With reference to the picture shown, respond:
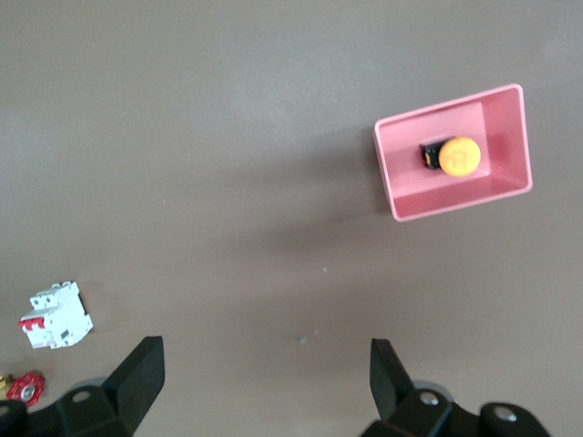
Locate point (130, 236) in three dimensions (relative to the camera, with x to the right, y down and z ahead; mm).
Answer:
(-221, 22, 476)

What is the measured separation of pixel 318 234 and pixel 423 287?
6.25 inches

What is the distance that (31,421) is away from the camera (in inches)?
4.00

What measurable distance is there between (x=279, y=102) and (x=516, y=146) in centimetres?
26.4

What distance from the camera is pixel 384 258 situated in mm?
464

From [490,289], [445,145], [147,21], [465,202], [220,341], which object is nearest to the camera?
[445,145]

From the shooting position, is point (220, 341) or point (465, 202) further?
point (220, 341)

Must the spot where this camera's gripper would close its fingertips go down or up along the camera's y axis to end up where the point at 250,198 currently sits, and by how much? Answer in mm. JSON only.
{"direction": "up", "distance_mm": 88}

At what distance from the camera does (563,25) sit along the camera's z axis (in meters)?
0.383

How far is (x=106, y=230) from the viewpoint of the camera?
47.6 cm

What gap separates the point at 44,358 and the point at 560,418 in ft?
2.548

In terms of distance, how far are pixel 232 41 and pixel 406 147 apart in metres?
0.240

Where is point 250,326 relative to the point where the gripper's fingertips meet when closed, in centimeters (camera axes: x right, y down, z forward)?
(-5.0, 9.2, 33.7)

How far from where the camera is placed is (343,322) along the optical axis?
19.34 inches

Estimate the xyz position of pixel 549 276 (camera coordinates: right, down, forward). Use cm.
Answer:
(33.5, 7.4, 45.7)

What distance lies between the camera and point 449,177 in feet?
1.412

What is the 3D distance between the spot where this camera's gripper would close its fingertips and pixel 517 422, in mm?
100

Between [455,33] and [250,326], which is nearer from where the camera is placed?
[455,33]

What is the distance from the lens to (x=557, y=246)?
0.447 m

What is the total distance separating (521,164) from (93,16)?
505 millimetres

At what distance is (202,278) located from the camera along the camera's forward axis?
48.6cm

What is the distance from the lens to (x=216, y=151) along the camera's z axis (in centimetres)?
44.0

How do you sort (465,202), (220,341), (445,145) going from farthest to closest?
(220,341)
(465,202)
(445,145)

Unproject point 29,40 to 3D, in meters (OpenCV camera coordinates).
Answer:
(-0.315, -0.214, 0.418)

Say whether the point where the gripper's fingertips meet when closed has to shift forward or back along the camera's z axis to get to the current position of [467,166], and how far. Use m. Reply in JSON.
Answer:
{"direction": "forward", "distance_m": 0.185}

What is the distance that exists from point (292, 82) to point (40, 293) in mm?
431
